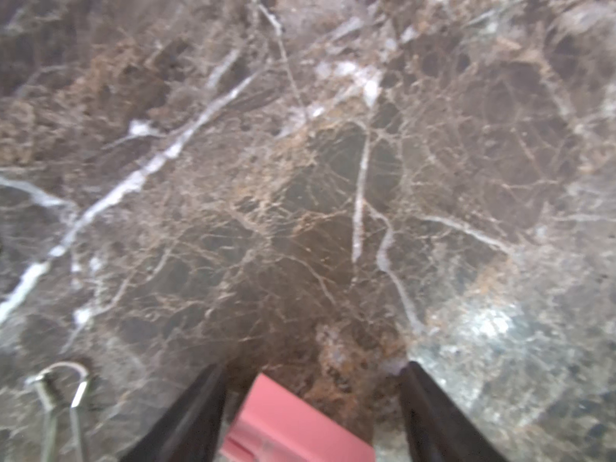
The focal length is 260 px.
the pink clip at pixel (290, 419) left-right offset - Left 0.007 m
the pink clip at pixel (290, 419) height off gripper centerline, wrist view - Down 0.004 m
